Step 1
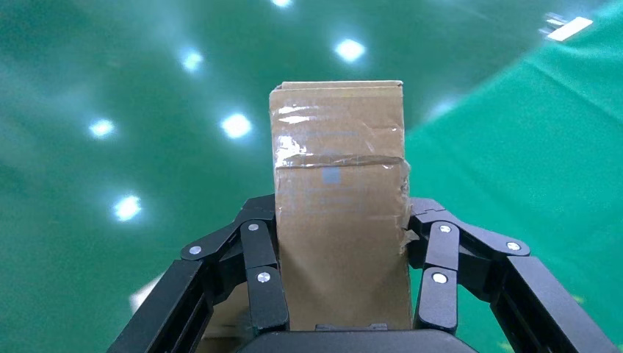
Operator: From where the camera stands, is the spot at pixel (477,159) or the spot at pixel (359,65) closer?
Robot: the spot at pixel (477,159)
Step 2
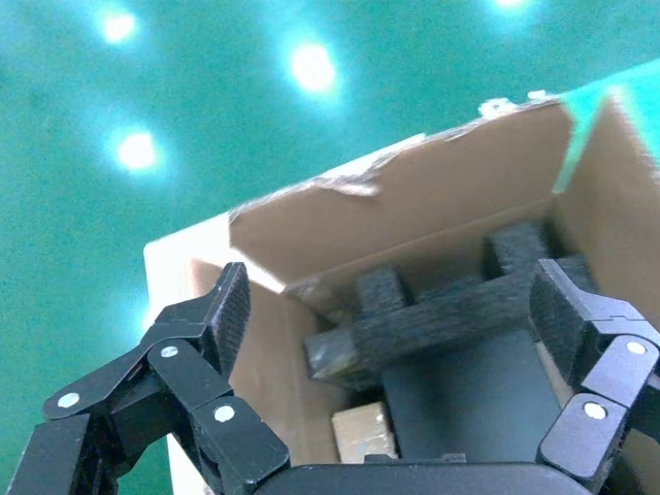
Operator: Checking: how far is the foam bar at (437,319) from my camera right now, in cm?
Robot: 34.8 centimeters
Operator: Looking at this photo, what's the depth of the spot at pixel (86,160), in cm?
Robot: 58.6 centimeters
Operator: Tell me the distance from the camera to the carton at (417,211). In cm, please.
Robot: 33.1 centimeters
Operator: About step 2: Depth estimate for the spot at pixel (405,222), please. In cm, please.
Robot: 33.9 centimeters
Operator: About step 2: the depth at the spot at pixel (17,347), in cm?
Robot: 55.2 centimeters
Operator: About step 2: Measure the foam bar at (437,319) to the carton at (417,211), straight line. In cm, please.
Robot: 8.7 centimeters
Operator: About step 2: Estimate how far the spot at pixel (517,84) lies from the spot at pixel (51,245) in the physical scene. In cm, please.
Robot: 57.3 centimeters
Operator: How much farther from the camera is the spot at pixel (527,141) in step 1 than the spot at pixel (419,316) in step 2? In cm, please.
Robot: 20.7 centimeters
